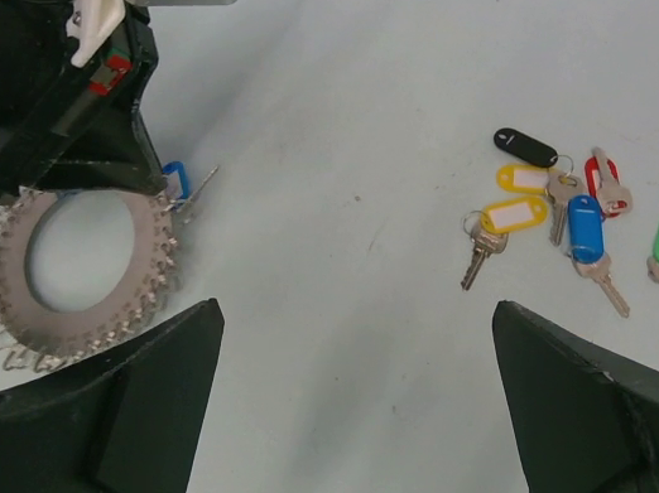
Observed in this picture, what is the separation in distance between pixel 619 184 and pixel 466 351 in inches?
6.47

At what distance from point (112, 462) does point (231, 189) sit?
0.286 metres

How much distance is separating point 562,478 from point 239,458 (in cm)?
24.0

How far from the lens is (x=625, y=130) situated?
0.354 meters

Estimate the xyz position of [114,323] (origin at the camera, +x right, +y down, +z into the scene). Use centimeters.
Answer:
(-13.4, 4.8, 31.5)

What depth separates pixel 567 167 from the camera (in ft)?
1.138

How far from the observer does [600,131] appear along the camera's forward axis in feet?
1.166

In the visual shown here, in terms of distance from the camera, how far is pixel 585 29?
388mm

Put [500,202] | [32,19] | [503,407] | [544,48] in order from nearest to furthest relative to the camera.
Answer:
[32,19]
[503,407]
[500,202]
[544,48]

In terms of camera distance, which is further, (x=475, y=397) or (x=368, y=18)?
(x=368, y=18)

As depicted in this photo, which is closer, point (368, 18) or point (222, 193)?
point (222, 193)

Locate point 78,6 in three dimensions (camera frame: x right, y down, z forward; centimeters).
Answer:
(-9.7, -9.3, 19.7)

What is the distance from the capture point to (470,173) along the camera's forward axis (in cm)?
35.1

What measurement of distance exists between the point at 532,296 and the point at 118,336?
26.6 cm

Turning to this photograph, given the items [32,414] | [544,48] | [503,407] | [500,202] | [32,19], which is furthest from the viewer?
[544,48]

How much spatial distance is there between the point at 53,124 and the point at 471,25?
0.320 metres

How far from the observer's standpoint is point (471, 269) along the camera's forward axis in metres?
0.325

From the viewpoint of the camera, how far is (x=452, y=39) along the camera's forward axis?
0.393 m

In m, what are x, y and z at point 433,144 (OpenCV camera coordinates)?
(0.077, -0.075, 0.362)

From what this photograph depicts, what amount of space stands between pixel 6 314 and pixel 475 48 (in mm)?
392

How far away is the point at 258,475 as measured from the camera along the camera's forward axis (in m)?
0.293

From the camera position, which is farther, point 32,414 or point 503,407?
point 503,407

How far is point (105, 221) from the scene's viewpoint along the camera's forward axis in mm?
357
